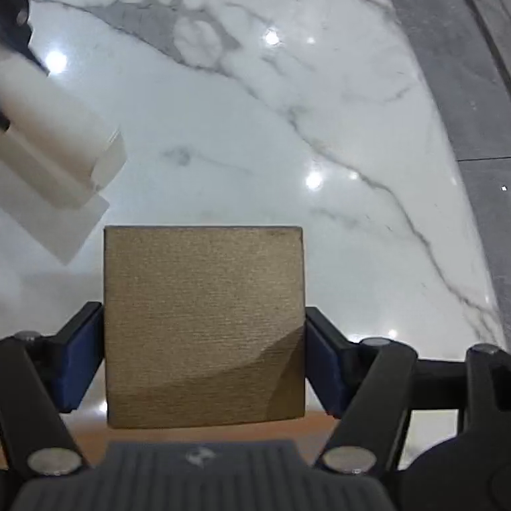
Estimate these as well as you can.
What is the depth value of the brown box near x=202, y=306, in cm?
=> Maybe 12.4 cm.
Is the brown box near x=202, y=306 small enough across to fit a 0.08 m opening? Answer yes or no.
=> Yes.
